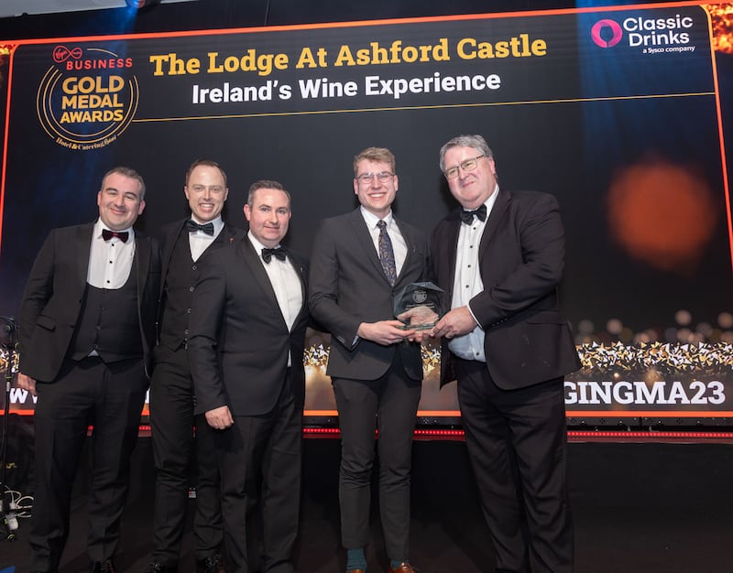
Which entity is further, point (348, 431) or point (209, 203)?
point (209, 203)

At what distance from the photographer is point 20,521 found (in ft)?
12.2

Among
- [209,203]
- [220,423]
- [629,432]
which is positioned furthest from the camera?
[629,432]

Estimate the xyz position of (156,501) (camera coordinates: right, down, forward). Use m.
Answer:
(-1.07, 1.09, 2.87)

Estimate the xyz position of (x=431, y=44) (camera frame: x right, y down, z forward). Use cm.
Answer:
(49, -184, 429)

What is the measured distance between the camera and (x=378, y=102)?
4250 mm

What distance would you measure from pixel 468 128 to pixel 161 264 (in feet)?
7.88

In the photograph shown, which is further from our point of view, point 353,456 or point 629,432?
point 629,432

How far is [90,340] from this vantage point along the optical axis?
110 inches

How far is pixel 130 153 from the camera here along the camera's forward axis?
433cm

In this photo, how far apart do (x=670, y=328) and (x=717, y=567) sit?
5.24ft

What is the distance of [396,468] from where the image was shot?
103 inches

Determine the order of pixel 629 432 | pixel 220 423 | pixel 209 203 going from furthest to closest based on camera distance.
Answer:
pixel 629 432 → pixel 209 203 → pixel 220 423

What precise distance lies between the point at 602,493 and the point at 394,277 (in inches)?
91.8

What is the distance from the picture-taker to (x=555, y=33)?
423 cm

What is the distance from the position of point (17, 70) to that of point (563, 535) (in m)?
5.05

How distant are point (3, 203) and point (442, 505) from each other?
3.96 metres

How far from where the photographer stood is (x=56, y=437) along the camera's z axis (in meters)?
2.76

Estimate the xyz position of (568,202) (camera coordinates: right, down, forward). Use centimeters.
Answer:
(145, -60, 404)

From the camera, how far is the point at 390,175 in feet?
9.29

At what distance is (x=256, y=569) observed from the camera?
2.63 metres

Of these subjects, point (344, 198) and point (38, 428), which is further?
point (344, 198)

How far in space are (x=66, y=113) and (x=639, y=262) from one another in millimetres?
4478
